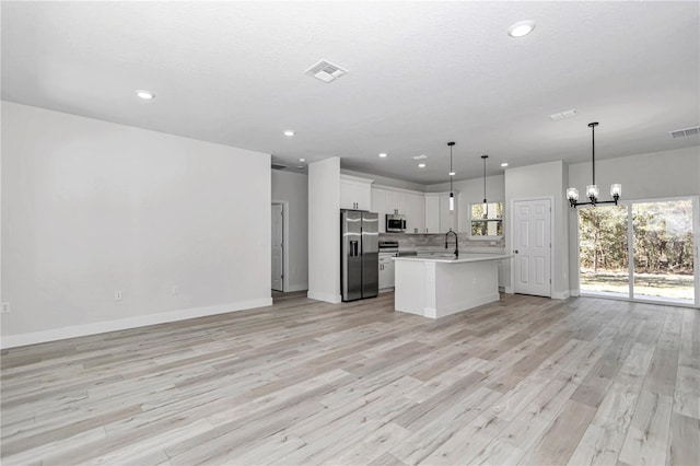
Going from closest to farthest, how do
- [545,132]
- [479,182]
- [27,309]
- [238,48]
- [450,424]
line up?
[450,424] → [238,48] → [27,309] → [545,132] → [479,182]

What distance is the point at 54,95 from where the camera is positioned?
3.66 m

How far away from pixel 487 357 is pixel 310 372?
1884mm

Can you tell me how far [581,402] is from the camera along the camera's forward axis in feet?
8.37

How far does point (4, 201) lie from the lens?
3824mm

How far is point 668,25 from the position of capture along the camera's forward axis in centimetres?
239

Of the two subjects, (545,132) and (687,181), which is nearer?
(545,132)

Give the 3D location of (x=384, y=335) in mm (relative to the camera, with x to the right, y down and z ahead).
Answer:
(450, 1337, 4270)

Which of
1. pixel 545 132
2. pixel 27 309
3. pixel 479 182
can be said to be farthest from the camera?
pixel 479 182

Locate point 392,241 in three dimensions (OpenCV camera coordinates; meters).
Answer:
(1.11, 0.22, 8.59)

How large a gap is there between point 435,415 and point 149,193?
15.7 feet

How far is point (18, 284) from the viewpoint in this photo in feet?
12.7

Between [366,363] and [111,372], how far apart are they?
2470mm

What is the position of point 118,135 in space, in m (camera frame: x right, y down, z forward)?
(-3.26, -1.38, 4.60)

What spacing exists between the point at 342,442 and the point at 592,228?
721 cm

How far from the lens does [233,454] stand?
76.3 inches

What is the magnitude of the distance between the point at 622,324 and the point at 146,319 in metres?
7.00

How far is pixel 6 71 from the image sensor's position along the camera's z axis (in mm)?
3104

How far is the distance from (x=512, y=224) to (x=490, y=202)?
42.2 inches

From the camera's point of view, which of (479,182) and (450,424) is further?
(479,182)

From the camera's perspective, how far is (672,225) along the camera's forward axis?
607cm

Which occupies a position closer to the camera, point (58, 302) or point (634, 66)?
point (634, 66)

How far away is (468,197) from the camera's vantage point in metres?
8.77
